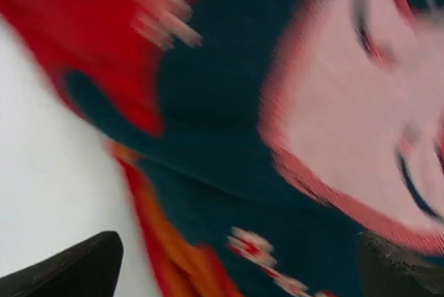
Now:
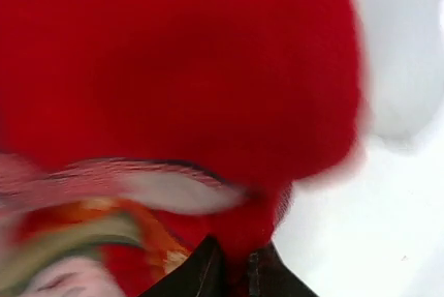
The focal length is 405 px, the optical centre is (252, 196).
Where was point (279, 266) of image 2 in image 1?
on the gripper
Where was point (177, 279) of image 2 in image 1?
on the gripper
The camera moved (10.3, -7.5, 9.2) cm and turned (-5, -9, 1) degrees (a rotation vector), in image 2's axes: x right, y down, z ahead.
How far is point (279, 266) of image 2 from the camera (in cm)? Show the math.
In image 1: it moves with the camera, so can't triangulate
Estimated depth ≈ 10.6 cm
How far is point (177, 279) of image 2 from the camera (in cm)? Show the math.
In image 1: it moves with the camera, so can't triangulate
Estimated depth ≈ 9.7 cm
